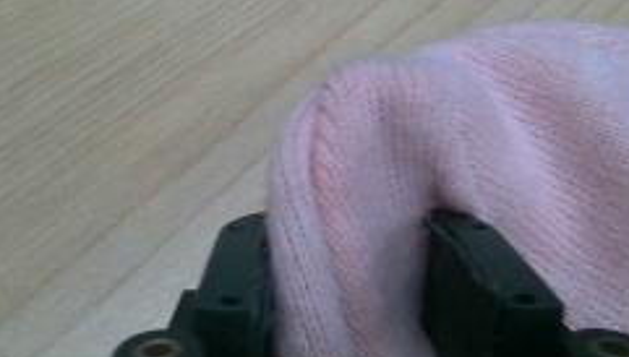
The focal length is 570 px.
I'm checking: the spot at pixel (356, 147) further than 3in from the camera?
Yes
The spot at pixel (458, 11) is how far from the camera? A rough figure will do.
Approximately 7in
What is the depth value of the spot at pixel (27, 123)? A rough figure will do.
Approximately 5in
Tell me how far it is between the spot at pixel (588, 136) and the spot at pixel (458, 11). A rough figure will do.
Approximately 3in
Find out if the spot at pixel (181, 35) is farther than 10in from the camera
No
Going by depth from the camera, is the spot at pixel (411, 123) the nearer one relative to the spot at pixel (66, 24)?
Yes
